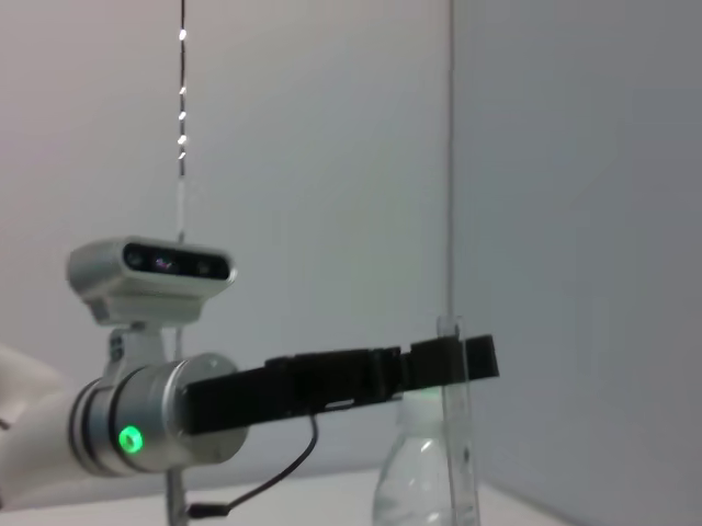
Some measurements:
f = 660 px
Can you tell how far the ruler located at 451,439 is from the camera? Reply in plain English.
The distance from the camera to the ruler located at 451,439 is 39.6 centimetres.
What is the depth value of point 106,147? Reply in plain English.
From where the picture was taken, point 106,147 is about 76.2 centimetres away.
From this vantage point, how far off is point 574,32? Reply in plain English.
The distance from the camera to point 574,32 is 71.1 centimetres.
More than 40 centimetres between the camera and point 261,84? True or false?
true
